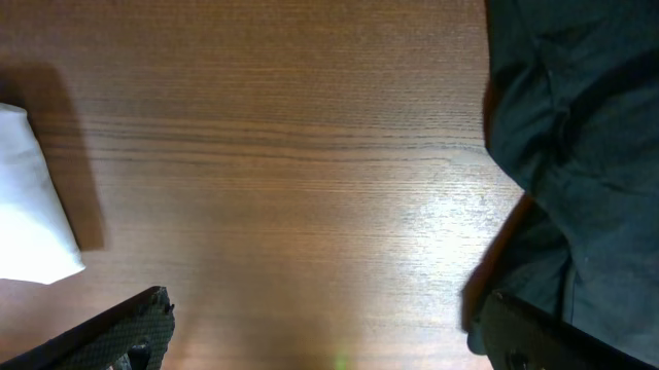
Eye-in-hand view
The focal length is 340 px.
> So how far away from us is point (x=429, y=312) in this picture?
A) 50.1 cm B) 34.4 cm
B)
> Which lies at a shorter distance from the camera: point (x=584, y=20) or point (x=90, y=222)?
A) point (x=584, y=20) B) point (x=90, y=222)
A)
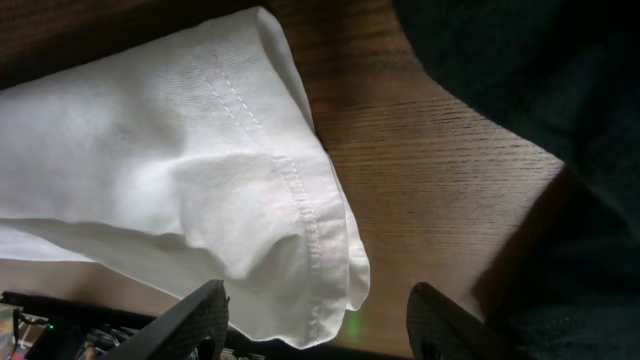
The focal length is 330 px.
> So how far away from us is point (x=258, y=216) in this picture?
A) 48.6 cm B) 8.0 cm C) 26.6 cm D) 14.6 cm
D)
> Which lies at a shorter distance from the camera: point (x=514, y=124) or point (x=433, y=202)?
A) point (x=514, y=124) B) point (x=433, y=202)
A)
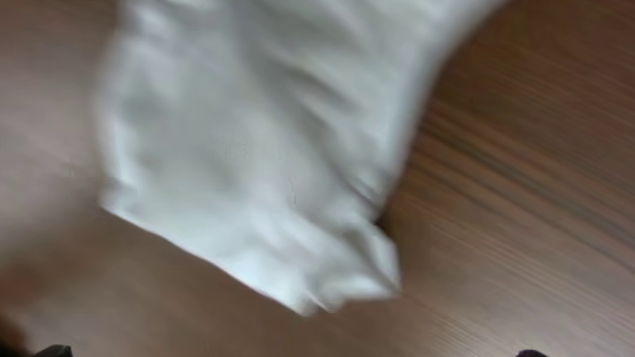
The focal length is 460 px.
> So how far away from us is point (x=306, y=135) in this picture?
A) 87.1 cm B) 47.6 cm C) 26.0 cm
C)
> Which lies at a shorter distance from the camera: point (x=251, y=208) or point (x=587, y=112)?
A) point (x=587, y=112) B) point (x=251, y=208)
A)
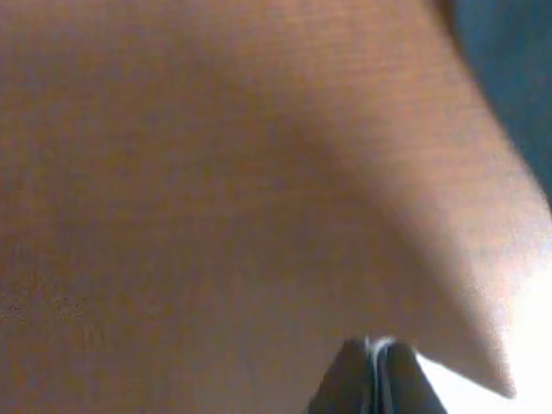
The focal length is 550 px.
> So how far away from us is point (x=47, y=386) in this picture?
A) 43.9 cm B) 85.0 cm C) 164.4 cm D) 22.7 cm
D)
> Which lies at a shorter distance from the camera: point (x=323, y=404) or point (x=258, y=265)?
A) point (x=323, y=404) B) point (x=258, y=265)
A)
